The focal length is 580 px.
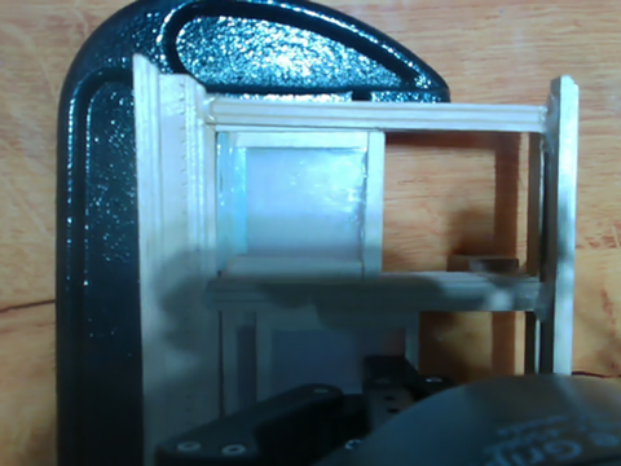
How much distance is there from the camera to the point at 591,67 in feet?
0.797

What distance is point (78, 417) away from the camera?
0.696ft

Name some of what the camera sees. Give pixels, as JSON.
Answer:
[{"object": "sliding window", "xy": [362, 246]}]

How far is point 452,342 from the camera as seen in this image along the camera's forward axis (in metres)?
0.244

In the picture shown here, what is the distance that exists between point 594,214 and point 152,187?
0.179 meters

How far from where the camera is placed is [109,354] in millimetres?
211

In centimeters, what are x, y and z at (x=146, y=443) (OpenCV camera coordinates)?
(-5.6, 7.2, 19.9)

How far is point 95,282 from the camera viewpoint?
20.9 centimetres

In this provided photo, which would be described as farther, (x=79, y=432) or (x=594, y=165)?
(x=594, y=165)

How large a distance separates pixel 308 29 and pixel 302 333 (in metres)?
0.108

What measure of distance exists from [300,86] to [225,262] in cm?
6.8

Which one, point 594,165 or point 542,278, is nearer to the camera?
point 542,278

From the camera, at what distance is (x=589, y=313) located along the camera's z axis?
25.1 centimetres

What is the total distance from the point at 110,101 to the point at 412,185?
119mm

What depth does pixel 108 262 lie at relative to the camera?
209mm

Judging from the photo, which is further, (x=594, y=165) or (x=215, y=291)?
(x=594, y=165)

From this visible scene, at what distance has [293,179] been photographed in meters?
0.207

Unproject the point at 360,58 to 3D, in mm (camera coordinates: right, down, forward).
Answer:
(18, -62, 211)
